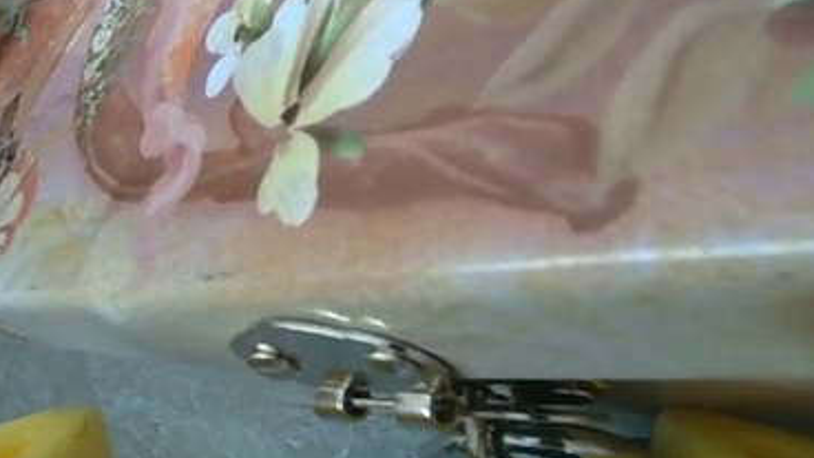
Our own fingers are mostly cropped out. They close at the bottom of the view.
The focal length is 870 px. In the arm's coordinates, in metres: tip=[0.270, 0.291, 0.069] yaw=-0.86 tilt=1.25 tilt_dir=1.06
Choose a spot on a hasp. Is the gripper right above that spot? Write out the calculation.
Hasp: at (324, 363)
Where the gripper would land: (379, 448)
Offset right in the picture ~ 0.016 m (as if seen from straight overhead; perspective puts the point's pixel left of the landing spot)
Offset up in the picture ~ -0.001 m
Picture right, in the arm's axes = (cos(yaw), sin(yaw)) = (cos(-0.86), sin(-0.86)) = (0.652, -0.758)
Picture up, in the arm's axes = (-sin(yaw), cos(yaw)) = (0.758, 0.652)
Move = offset right * picture right + offset up * picture up = 0.016 * (0.652, -0.758) + (-0.001) * (0.758, 0.652) = (0.010, -0.013) m
New position = tip + move = (0.270, 0.291) + (0.010, -0.013) = (0.280, 0.278) m
Length of the move = sqrt(0.010**2 + (-0.013)**2) = 0.016 m
Lined up (within 0.02 m)? 0.016 < 0.02, so yes
